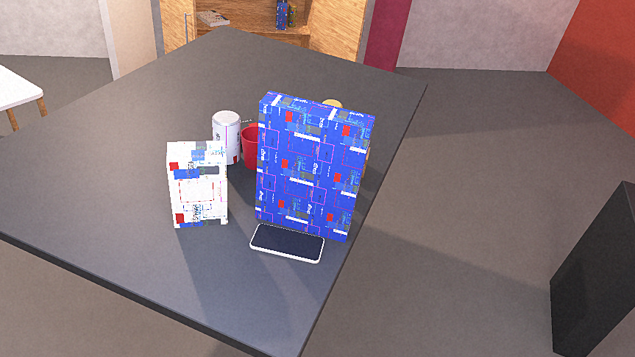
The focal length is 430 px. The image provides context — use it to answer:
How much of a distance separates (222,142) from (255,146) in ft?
0.54

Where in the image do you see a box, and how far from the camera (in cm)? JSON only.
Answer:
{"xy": [197, 182], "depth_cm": 82.7}

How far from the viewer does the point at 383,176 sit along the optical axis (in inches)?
43.82

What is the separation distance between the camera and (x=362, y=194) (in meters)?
1.04

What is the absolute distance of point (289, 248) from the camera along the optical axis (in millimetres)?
871

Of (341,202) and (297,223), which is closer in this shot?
(341,202)

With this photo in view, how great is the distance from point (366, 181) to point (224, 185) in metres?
0.39

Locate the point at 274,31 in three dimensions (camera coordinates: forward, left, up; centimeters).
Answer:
(263.8, 26.6, 90.3)

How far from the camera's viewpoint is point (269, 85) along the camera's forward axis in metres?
1.42

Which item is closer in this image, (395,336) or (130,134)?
(130,134)

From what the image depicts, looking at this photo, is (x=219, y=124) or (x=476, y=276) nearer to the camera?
(x=219, y=124)

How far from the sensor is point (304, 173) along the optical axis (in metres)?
0.83

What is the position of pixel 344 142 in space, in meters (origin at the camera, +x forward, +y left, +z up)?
(0.763, -0.048, 0.064)

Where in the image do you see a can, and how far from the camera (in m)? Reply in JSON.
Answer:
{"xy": [228, 133], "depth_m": 1.007}

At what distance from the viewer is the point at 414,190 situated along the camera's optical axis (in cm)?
249.9

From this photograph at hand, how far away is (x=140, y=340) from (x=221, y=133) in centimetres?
102.3

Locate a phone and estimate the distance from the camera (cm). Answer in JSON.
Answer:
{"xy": [288, 243], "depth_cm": 88.2}

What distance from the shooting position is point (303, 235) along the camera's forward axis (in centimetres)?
90.3

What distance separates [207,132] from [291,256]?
0.49m

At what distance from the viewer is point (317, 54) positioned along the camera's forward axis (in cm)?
166.8
